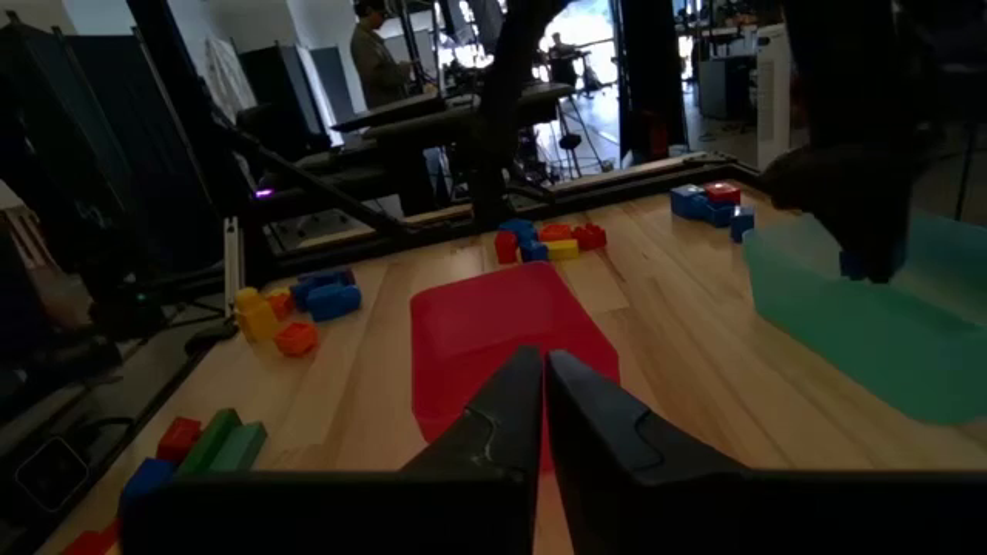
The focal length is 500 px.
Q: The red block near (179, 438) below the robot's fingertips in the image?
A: yes
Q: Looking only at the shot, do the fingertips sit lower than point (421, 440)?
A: no
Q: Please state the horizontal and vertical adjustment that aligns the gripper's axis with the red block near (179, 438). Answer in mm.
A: 256 to the left; 191 down
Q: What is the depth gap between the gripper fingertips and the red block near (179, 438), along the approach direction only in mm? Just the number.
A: 218
